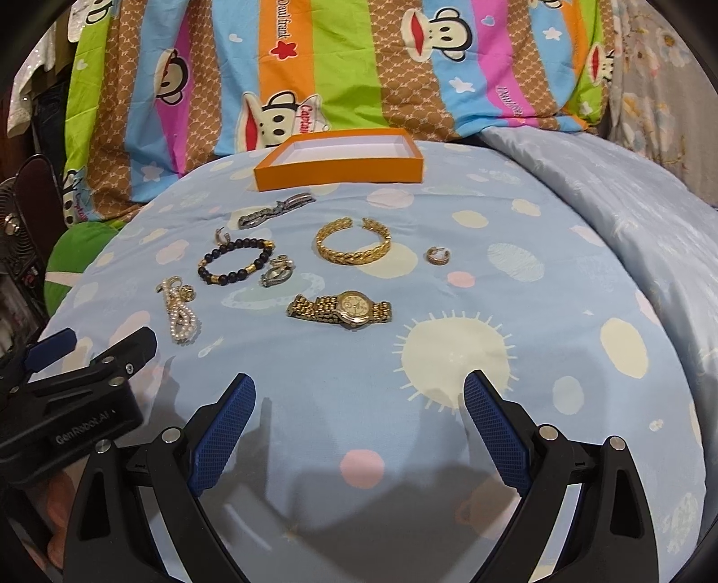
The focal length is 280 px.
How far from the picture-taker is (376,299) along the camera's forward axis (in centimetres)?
17.5

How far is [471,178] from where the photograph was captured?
318mm

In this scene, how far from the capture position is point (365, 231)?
232 mm

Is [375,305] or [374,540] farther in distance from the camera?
[375,305]

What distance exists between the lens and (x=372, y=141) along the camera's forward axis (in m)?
0.442

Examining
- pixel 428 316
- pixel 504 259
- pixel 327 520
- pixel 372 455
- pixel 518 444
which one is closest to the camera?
pixel 518 444

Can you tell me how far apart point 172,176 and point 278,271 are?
644 mm

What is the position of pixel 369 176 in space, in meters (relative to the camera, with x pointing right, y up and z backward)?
(0.010, 0.146, -0.303)

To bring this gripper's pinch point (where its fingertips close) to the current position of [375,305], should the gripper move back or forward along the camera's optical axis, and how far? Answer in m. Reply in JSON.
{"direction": "forward", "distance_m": 0.039}

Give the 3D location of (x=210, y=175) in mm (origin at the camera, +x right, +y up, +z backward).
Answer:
(-275, 231, -418)

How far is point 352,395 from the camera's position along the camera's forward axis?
0.132 m

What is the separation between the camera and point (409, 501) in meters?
0.094

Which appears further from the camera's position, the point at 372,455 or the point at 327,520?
the point at 372,455

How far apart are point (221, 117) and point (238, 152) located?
0.418 ft

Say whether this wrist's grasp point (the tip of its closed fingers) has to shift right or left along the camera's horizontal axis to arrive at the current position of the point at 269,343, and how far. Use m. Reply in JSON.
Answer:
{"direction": "left", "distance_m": 0.054}

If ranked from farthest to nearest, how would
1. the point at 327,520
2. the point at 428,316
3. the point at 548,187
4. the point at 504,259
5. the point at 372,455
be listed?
the point at 548,187 > the point at 504,259 > the point at 428,316 > the point at 372,455 > the point at 327,520

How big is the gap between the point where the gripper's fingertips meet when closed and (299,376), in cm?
3.5

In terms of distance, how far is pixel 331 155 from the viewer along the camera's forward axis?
40.3 centimetres

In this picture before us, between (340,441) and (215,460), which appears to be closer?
(215,460)

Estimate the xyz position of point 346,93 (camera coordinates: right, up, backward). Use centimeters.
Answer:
(-3.1, 46.1, -49.0)

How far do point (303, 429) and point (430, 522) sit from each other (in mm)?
73

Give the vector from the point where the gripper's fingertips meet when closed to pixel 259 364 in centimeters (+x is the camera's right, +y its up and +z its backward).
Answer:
(-5.8, 0.1, -1.7)

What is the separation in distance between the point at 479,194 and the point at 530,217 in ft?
0.217

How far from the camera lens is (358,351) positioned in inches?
5.89

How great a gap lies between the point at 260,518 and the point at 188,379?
0.091 metres

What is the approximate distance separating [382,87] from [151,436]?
0.684 metres

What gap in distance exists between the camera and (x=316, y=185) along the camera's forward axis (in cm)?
30.8
